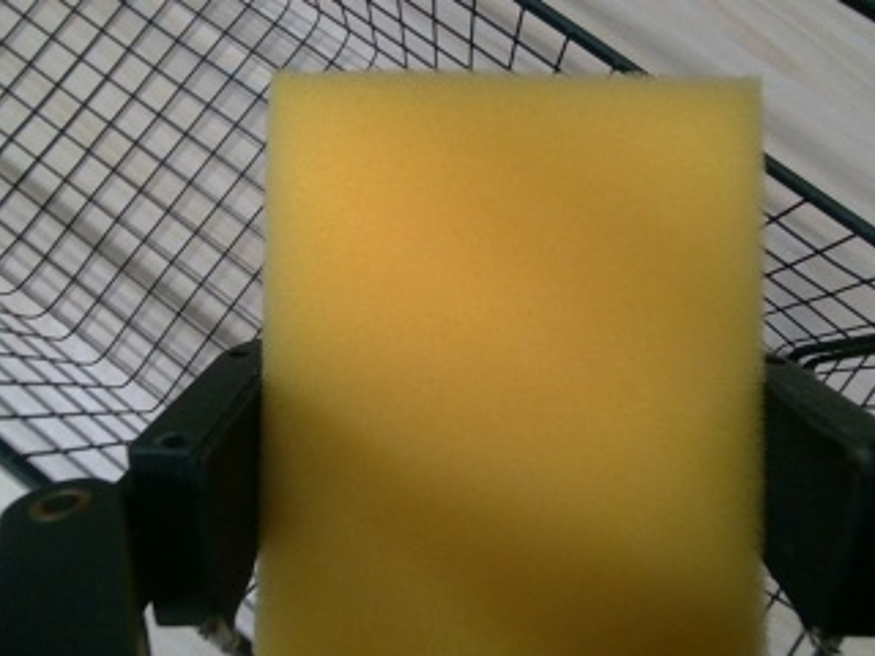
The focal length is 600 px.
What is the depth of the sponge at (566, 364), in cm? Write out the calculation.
True size ≈ 6.4 cm
Edge pixels: (266, 364), (758, 364)
Size in pixels = 758 - 266 = 492 px
Depth = focal length * true size / size in pixels = 600 * 6.4 / 492 = 7.8 cm
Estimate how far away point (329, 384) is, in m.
0.077
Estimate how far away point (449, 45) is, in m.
0.210
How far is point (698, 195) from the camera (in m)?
0.075
